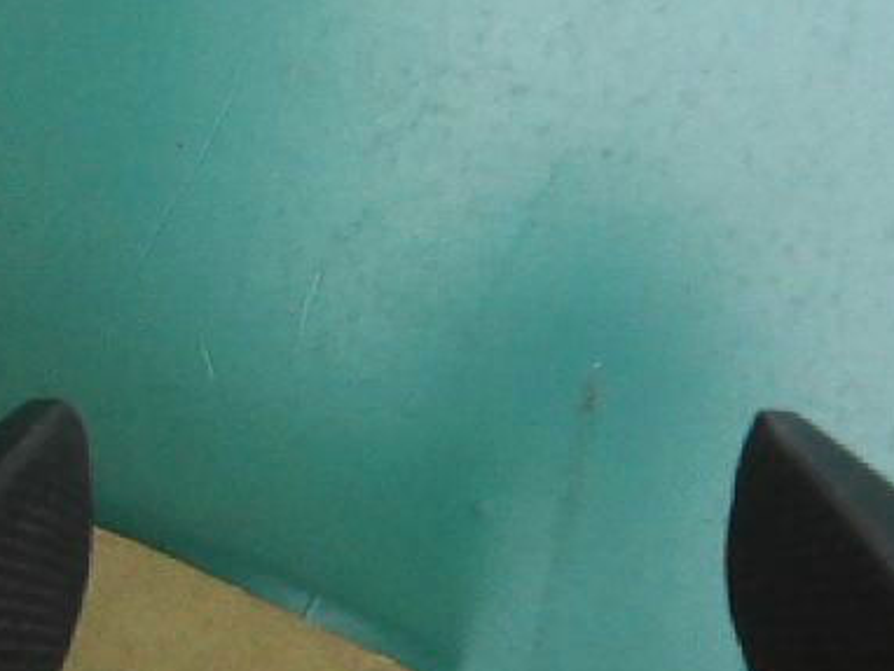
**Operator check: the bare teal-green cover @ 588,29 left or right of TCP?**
right

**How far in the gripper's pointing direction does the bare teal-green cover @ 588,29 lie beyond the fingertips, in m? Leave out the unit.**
0.170

